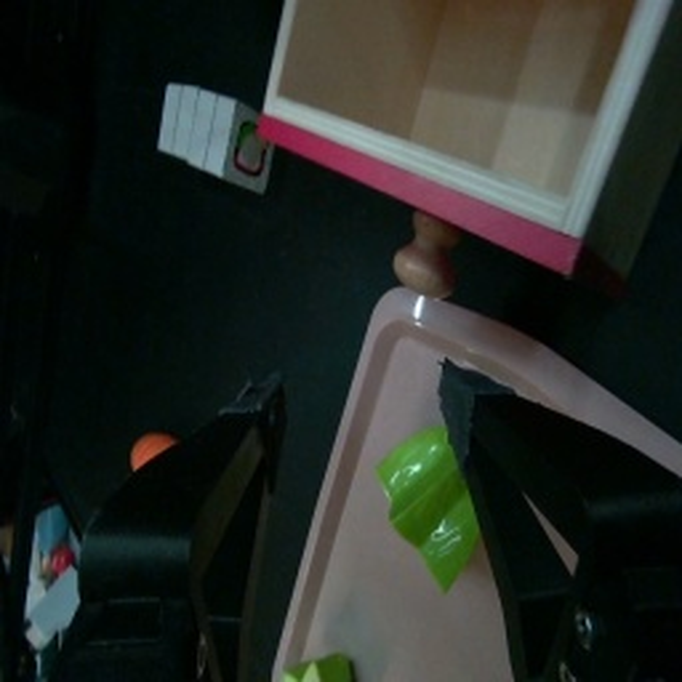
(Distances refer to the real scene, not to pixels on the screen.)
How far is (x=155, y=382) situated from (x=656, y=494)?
383 millimetres

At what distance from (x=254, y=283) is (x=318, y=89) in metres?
0.151

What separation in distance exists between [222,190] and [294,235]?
0.300 ft

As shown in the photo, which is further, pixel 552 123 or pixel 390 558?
pixel 390 558

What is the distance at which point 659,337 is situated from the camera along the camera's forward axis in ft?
0.481

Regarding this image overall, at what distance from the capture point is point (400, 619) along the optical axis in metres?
0.210

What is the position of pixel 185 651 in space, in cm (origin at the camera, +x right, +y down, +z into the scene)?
(-2.5, 3.8, 6.7)

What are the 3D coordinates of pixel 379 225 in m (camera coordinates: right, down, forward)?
(0.020, -0.046, 0.228)

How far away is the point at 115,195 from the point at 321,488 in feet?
1.223

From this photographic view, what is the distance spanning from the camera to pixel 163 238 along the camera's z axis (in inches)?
15.08

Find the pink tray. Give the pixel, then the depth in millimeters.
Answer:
(358,534), 230 millimeters

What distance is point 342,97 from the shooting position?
0.556ft

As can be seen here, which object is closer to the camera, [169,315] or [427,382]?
[427,382]

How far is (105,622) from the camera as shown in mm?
68

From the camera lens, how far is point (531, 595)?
0.331ft

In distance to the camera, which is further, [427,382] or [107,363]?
[107,363]

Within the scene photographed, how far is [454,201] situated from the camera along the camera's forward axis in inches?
4.22

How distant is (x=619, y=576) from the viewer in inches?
2.79
